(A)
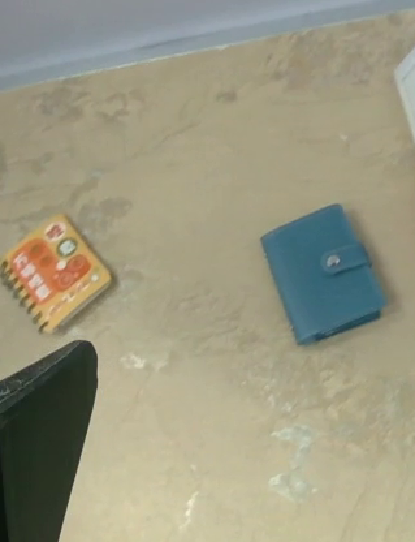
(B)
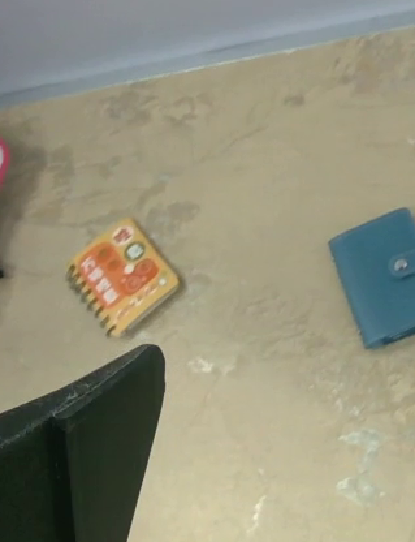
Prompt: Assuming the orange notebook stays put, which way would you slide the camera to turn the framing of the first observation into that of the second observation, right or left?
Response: left

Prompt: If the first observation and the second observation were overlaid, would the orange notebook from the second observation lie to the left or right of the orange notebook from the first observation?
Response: right

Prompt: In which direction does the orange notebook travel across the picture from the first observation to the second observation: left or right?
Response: right

